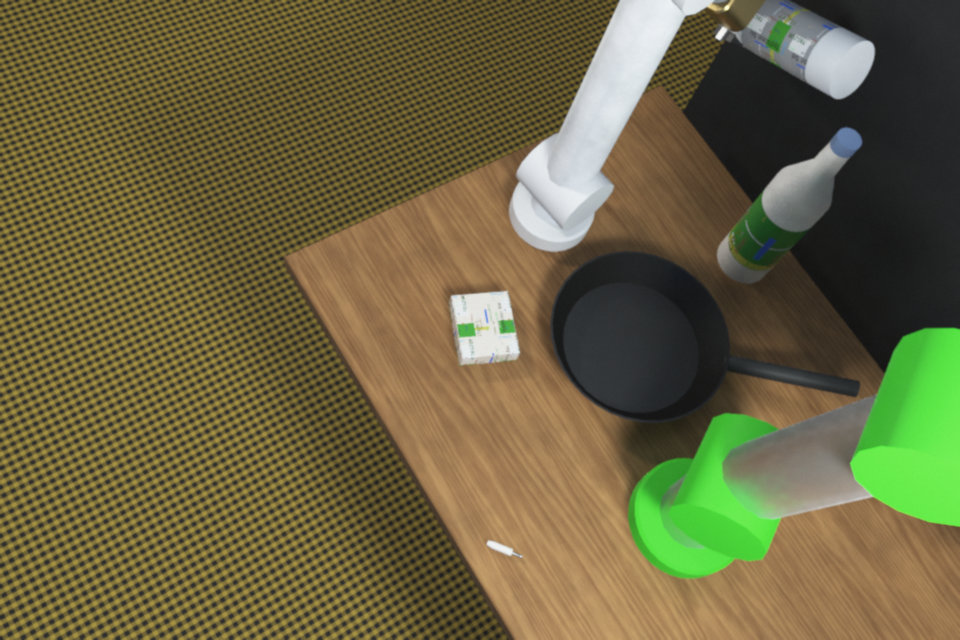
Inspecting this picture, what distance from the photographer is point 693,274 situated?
1376 mm

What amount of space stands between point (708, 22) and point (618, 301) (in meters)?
1.647

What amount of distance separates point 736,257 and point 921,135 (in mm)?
279

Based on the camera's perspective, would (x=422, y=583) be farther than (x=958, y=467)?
Yes

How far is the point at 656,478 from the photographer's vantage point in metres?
1.207

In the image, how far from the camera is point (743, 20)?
48.47 inches

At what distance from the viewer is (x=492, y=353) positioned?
49.10 inches

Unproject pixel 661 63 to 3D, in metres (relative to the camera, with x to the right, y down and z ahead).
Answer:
(0.481, -0.680, 2.623)

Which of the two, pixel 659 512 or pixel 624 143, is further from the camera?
pixel 624 143

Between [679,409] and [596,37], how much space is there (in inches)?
63.55

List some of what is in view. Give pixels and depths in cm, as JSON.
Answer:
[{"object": "box", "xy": [483, 328], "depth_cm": 125.9}, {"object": "bottle", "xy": [785, 211], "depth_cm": 122.1}]

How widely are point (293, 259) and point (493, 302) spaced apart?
26.5 cm

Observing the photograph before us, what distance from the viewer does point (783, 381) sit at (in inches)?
50.21

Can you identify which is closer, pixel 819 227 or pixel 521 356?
pixel 521 356

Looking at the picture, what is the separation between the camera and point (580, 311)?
1.318 meters

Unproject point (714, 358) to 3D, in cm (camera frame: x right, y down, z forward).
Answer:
(30.7, 5.0, 129.7)

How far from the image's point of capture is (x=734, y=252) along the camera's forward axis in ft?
4.412

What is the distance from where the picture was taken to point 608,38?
3.413ft
